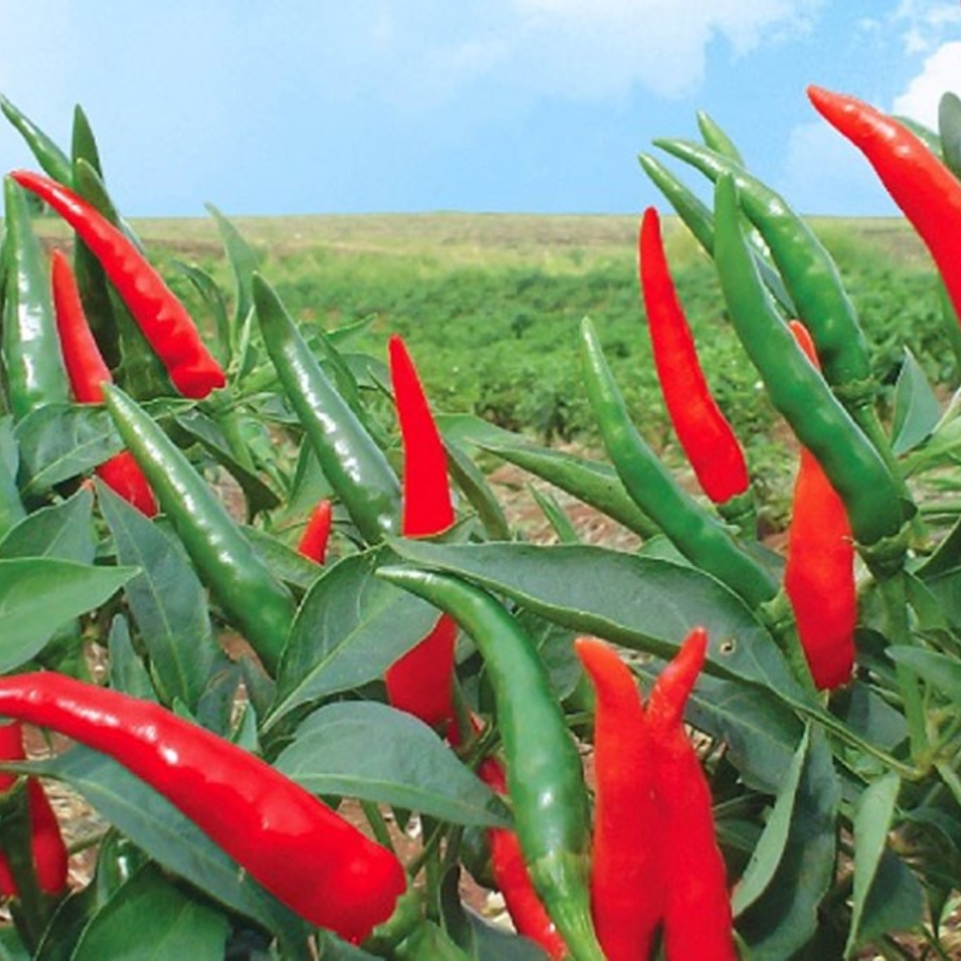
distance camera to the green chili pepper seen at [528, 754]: 41.8 cm
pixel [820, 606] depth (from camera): 46.0 cm
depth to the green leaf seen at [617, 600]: 42.3 cm
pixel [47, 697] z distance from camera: 42.4 cm
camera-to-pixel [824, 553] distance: 46.1 cm
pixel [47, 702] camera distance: 42.3 cm
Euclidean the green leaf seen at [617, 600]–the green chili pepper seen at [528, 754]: 2.7 cm
